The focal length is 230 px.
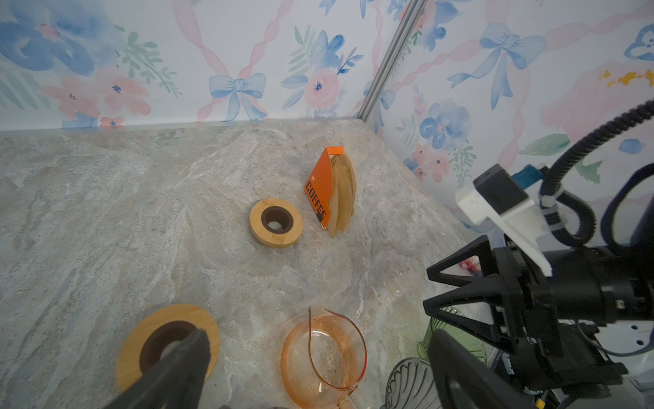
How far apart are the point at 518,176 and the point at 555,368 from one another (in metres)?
0.347

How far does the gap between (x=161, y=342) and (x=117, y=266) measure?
13.2 centimetres

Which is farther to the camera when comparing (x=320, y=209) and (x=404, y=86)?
(x=404, y=86)

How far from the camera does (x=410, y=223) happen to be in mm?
603

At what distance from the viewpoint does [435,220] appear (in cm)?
65.1

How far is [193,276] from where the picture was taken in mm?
346

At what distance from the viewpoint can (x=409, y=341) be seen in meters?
0.402

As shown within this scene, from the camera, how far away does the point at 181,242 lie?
36.9 centimetres

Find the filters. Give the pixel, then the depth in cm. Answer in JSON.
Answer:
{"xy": [341, 191], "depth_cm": 44.9}

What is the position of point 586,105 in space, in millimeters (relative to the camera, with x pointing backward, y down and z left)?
(-491, -209, -568)

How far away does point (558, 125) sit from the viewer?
0.529 m

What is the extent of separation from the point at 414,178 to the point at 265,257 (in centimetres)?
55.8

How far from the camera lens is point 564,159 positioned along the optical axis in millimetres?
166

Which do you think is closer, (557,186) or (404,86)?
(557,186)

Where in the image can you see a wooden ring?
[169,312]

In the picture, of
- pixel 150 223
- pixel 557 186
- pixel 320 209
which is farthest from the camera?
pixel 320 209

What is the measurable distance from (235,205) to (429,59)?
712 mm

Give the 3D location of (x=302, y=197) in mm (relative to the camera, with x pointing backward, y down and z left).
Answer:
(-525, -26, 44)

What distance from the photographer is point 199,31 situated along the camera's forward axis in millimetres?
456
